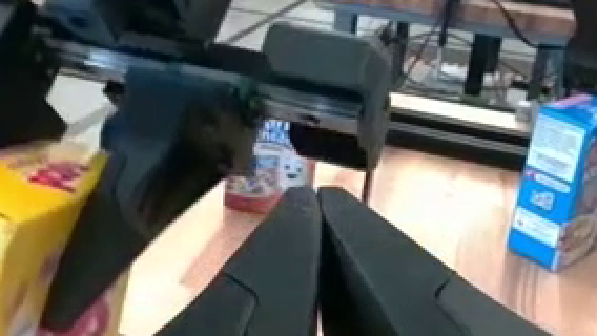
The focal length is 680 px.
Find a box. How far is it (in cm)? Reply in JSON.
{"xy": [585, 124], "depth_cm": 47.9}
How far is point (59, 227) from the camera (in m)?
0.178
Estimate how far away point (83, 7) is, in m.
0.205
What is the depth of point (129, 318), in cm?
42.5
